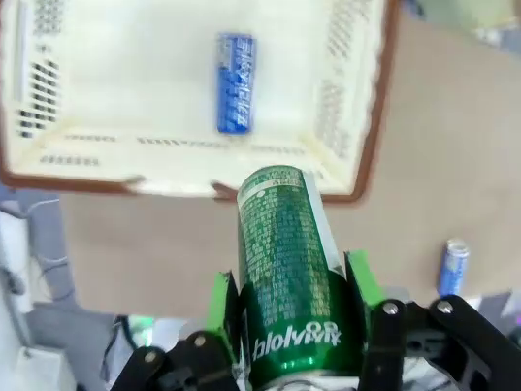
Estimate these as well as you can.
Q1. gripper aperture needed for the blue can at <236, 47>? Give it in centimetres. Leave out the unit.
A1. 4.5

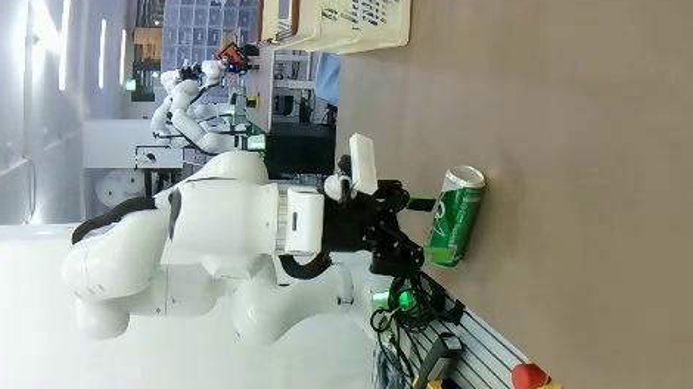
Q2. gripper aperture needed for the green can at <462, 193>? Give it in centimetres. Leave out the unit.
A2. 5.3

